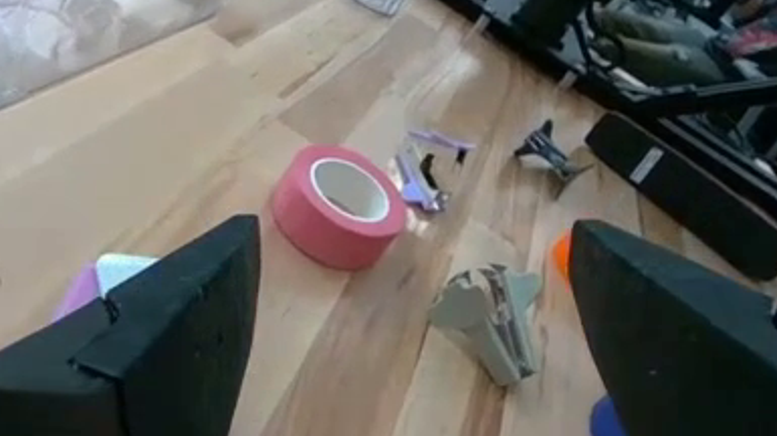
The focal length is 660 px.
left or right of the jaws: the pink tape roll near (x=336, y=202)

Confirmed: left.

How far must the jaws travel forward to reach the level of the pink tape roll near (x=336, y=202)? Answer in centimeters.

Around 19.6 cm forward.

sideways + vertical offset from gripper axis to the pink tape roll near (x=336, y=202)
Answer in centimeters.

It's 2.3 cm left and 8.0 cm down in the gripper's frame.

